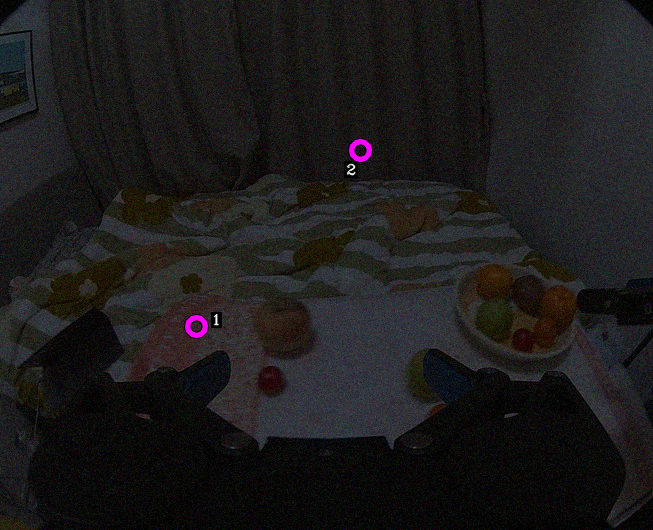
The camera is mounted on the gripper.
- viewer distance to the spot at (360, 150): 1375 millimeters.
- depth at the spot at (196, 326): 428 millimeters.
